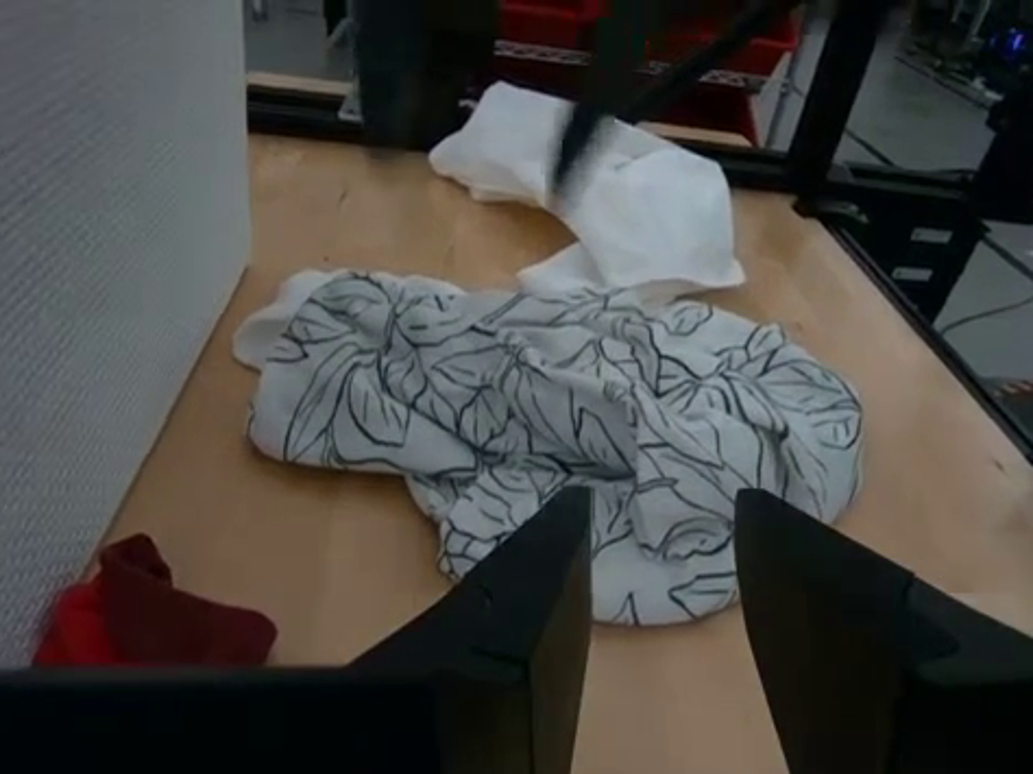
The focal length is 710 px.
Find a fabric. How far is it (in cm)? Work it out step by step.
Location: (493, 393)
Edges: (248, 428), (856, 478)
Apparent span = √((856 − 248)² + (478 − 428)²) = 610 px
Physical span ≈ 27.2 cm
Depth = focal length × physical span ÷ apparent span = 710 × 27.2 ÷ 610 = 31.7 cm
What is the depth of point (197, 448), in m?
0.31
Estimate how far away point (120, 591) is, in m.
0.23
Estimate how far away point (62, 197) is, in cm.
20.7
